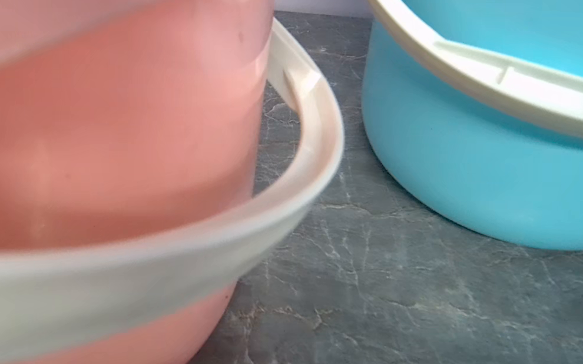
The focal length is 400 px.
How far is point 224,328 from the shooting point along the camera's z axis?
0.193m

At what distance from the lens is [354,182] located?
262 mm

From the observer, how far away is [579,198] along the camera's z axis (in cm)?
19.4

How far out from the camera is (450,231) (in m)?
0.246

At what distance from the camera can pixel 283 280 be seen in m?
0.214

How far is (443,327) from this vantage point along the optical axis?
210 millimetres

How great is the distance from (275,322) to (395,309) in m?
0.059

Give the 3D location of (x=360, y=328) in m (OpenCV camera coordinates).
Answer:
(0.030, 0.065, 0.203)

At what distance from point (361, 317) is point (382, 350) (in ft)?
0.052

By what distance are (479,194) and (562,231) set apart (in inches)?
1.52

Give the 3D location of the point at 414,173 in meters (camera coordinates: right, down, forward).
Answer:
(0.063, -0.005, 0.234)

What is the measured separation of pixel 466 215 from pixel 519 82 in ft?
0.290

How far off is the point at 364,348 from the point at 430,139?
3.89 inches

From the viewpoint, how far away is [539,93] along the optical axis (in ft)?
0.504

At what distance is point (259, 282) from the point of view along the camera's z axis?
210 mm

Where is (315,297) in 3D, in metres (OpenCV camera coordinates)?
(0.010, 0.054, 0.210)

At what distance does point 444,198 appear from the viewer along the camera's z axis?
23.0 centimetres

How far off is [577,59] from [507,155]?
0.046 meters
